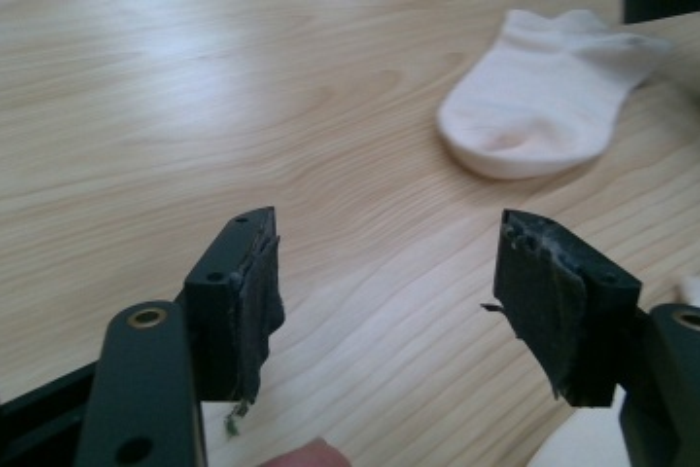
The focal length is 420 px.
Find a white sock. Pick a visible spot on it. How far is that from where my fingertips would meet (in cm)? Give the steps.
Where the fingertips would meet: at (382, 261), depth ≈ 11.4 cm
White sock: at (527, 111), depth ≈ 21.4 cm
Forward = object depth - fingertip depth = 21.4 - 11.4 = 10.0 cm
Right of the fingertips ≈ 8.3 cm
Down from the fingertips ≈ -7.0 cm
Total distance = √(forward² + right² + down²) = √(10.0² + 8.3² + (-7.0)²) = 14.8 cm
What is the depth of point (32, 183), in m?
0.155
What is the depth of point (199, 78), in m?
0.201
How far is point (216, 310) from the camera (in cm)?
7.2
